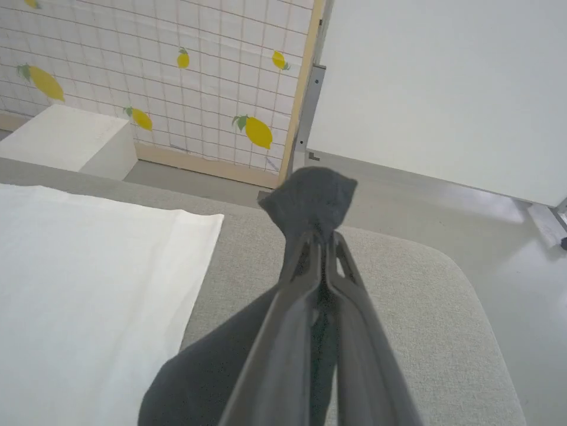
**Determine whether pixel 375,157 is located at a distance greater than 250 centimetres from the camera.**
Nope.

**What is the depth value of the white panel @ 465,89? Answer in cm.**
Roughly 84.1 centimetres.

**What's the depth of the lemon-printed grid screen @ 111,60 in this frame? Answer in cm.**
Roughly 77.0 centimetres.

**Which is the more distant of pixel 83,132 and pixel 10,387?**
Pixel 83,132.

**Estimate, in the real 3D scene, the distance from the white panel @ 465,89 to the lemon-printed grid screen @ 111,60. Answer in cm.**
Roughly 100.6 centimetres.

